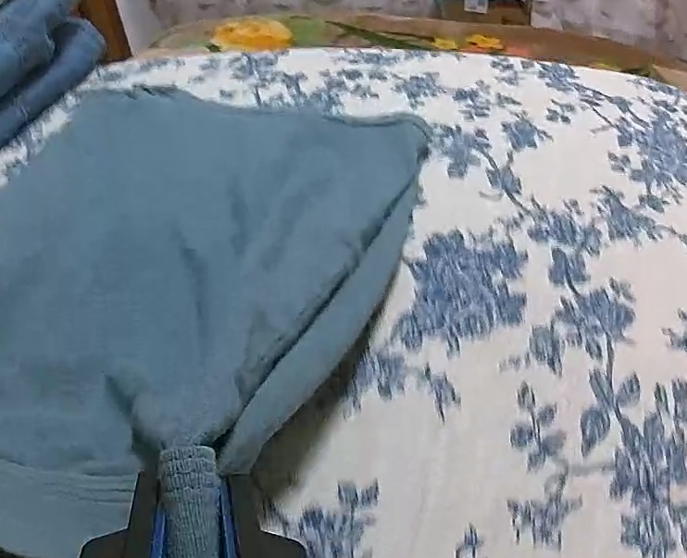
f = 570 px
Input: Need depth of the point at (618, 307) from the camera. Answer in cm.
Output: Approximately 19.6 centimeters.
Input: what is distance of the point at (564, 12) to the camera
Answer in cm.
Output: Approximately 170.8 centimeters.
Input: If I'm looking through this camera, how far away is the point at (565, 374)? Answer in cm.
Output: Approximately 17.5 centimeters.
